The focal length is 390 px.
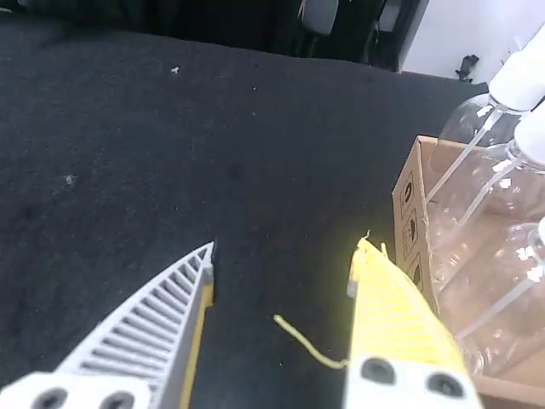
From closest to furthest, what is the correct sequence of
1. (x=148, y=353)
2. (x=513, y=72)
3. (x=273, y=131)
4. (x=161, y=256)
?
(x=148, y=353) → (x=513, y=72) → (x=161, y=256) → (x=273, y=131)

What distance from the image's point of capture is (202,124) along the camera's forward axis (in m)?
0.340

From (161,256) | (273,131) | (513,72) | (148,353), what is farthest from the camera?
(273,131)

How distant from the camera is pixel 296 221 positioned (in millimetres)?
269

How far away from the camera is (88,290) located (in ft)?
0.724

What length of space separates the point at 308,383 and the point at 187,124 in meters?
0.231

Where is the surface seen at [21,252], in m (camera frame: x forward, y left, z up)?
(0.235, 0.146, -0.032)

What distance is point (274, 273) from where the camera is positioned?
0.780ft

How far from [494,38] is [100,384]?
1969mm

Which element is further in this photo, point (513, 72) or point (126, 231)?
point (126, 231)

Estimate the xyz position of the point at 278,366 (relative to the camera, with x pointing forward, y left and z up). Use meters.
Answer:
(0.199, -0.008, -0.085)

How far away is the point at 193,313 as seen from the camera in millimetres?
100

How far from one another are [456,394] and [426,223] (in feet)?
0.446

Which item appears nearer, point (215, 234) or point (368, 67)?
point (215, 234)

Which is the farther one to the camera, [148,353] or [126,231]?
[126,231]

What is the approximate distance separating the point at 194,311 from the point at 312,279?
0.145 metres

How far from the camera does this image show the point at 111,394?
69 millimetres

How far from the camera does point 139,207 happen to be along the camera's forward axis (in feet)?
0.876

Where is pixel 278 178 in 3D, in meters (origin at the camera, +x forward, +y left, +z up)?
(0.298, -0.012, 0.017)

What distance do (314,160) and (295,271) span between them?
0.110 metres

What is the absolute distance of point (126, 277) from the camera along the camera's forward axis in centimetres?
22.8

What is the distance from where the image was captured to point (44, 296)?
0.709 feet

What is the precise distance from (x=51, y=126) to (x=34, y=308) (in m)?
0.173
